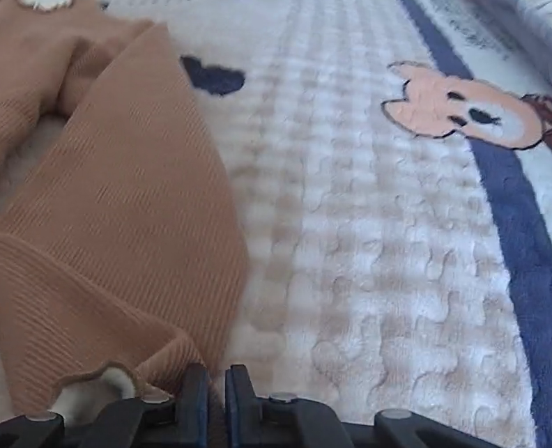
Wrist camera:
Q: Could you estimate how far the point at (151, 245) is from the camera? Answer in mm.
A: approx. 184 millimeters
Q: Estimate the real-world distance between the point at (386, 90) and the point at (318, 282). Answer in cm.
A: approx. 19.9 centimeters
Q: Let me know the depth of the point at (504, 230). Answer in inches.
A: approx. 9.5 inches
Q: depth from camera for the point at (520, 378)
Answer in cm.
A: approx. 17.2 centimeters
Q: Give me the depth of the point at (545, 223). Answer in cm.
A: approx. 25.0 centimeters
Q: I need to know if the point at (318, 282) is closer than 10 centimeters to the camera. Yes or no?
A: no
